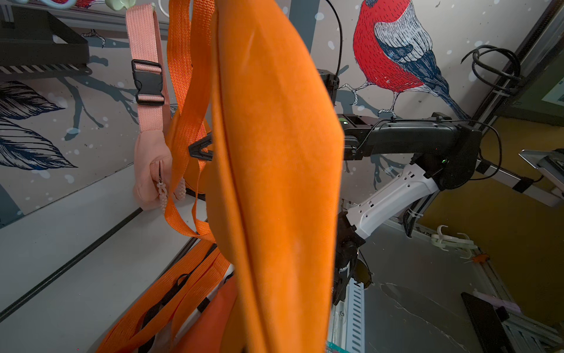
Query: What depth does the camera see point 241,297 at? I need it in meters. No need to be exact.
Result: Close to 0.06 m.
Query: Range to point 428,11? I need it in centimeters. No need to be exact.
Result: I'd say 50 cm.
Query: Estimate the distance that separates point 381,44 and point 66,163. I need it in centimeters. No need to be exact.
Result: Approximately 95 cm.
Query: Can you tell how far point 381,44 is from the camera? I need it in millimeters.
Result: 550 mm or so.
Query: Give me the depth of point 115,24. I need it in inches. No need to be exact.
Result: Somewhere near 21 in.
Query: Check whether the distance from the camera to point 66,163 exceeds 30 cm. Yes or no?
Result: Yes
